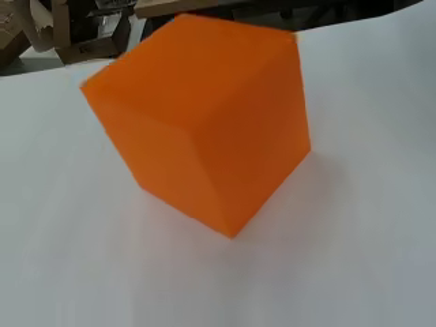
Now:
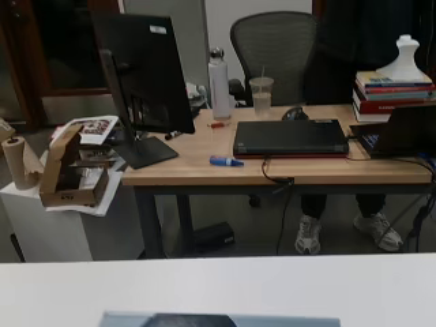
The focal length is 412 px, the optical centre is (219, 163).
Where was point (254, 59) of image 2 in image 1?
out of view
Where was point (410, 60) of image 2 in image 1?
out of view
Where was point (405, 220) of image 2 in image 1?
out of view
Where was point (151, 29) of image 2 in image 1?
out of view
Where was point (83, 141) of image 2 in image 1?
out of view
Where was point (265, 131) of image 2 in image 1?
out of view
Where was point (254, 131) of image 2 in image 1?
out of view
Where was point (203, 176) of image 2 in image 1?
out of view
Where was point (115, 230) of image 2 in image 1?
hidden
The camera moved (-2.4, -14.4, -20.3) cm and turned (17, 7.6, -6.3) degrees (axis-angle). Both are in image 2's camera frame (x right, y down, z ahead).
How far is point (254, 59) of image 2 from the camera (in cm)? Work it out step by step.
Match in image 1: out of view, so can't triangulate
Depth ≈ 232.6 cm
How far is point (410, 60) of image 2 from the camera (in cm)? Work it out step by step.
Match in image 1: out of view, so can't triangulate
Depth ≈ 147.3 cm
